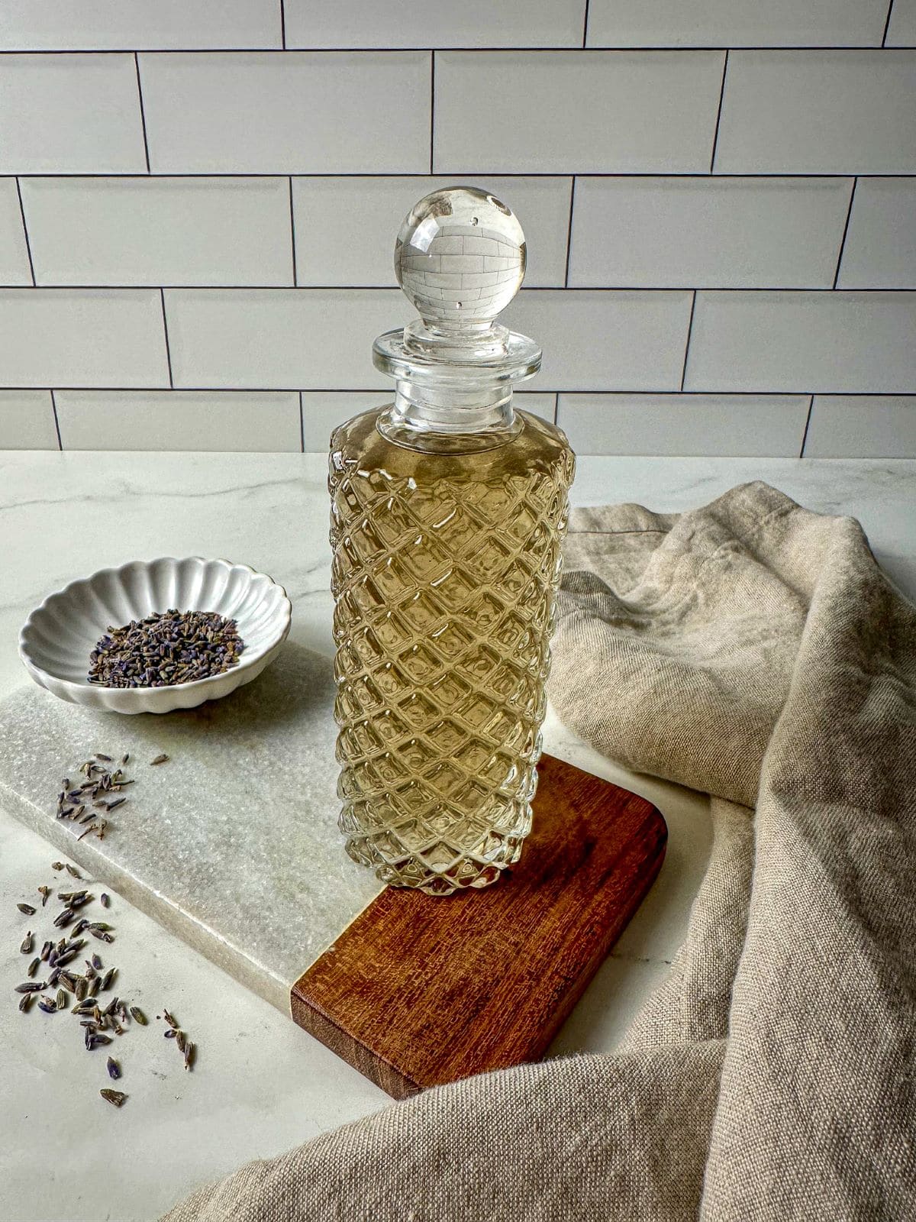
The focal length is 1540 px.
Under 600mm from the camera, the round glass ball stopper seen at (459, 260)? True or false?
True.
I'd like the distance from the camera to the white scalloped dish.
It's roughly 693mm from the lens.
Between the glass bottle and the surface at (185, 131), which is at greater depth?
The surface at (185, 131), it's more distant.
